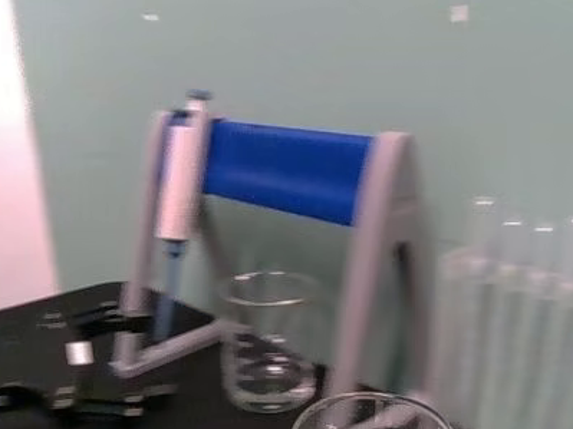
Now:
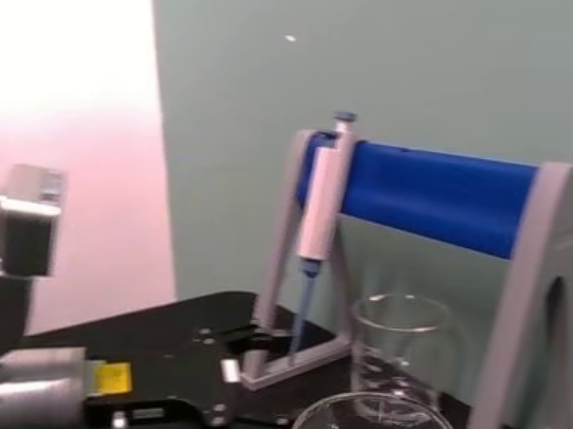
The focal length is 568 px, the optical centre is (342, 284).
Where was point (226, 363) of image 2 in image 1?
[74, 346]
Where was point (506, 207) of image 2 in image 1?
[348, 177]
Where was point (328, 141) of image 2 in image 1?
[181, 119]
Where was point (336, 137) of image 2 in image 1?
[190, 115]
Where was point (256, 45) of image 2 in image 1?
[118, 26]
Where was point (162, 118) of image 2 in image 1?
[29, 106]
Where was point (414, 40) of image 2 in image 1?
[268, 20]
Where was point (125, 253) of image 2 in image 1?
out of view
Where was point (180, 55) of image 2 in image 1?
[41, 38]
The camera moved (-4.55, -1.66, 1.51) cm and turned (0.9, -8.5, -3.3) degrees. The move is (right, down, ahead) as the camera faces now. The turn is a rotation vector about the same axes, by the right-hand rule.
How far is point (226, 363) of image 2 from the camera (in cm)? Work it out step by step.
In image 1: (74, 346)
Lens distortion: small
Without the rotation = (74, 346) rotated by (-0.9, 8.5, 3.3) degrees = (167, 339)
Disparity in x = 167 - 226 = -59 px
Pixels from centre = 167 - 342 = -175 px
Depth = (focal length * move right - pixels from centre * move ahead) / disparity = (568 * (-4.55) - (-175) * 1.51) / (-59) = (-2584.4 - (-264.25)) / (-59) = -2320.15 / (-59) = 39.3 cm
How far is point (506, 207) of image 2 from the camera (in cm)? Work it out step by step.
In image 1: (348, 177)
Lens distortion: small
Without the rotation = (348, 177) rotated by (-0.9, 8.5, 3.3) degrees = (439, 188)
Disparity in x = 439 - 506 = -67 px
Pixels from centre = 439 - 342 = 97 px
Depth = (focal length * move right - pixels from centre * move ahead) / disparity = (568 * (-4.55) - 97 * 1.51) / (-67) = (-2584.4 - 146.47) / (-67) = -2730.87 / (-67) = 40.8 cm
